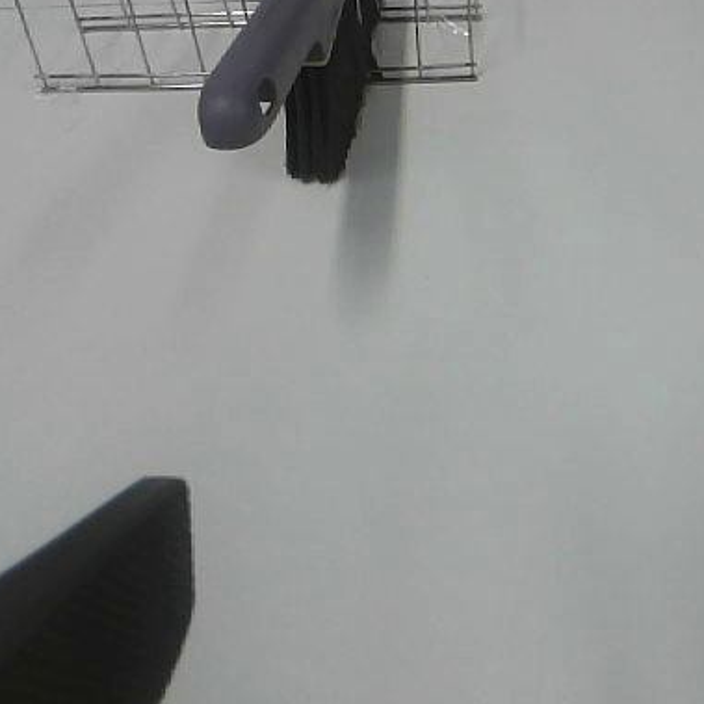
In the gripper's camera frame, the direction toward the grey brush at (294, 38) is up.
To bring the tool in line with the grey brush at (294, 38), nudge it left.
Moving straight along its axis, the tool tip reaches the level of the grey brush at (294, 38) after three hundred sixty-six millimetres.
